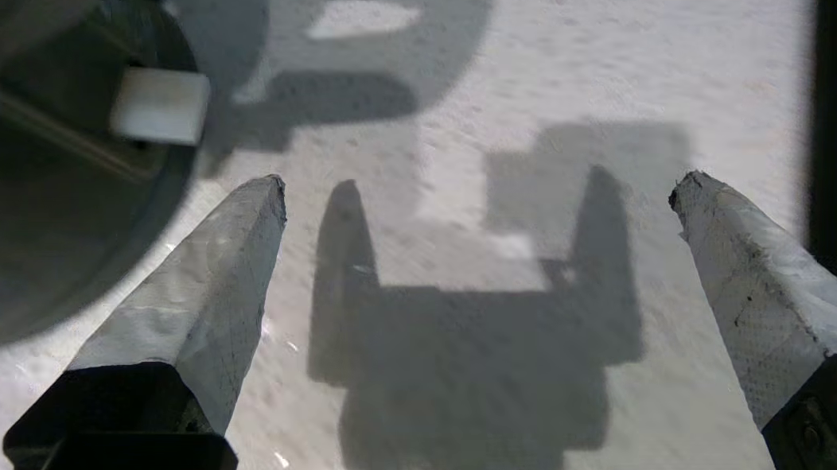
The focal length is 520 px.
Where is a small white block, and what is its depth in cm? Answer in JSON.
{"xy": [161, 104], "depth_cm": 12.8}
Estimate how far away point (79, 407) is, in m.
0.066
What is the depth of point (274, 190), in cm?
12.1
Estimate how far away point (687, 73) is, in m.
0.186
